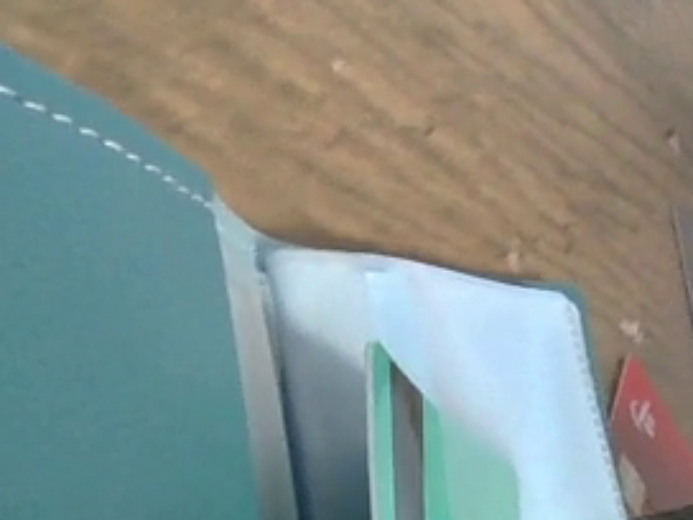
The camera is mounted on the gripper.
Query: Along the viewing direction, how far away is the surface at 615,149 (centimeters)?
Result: 22.7 centimeters
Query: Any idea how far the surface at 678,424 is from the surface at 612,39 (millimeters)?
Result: 94 millimeters
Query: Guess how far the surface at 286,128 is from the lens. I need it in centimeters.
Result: 13.5 centimeters
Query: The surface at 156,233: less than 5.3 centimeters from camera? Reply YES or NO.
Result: NO
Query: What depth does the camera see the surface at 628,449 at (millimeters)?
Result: 190 millimeters
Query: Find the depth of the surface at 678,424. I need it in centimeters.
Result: 21.4 centimeters
